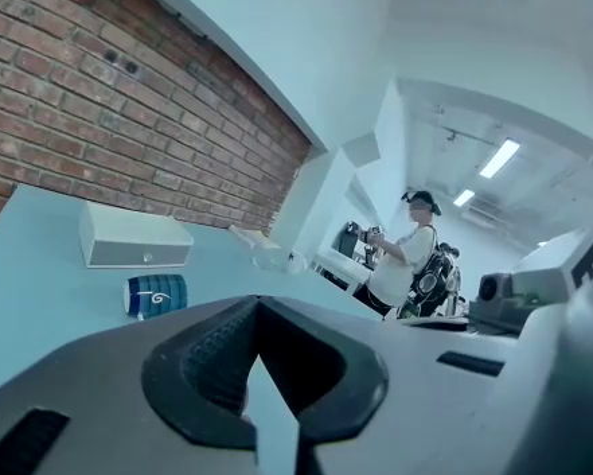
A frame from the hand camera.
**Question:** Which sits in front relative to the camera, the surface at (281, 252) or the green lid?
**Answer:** Not visible

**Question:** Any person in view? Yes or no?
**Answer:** Yes

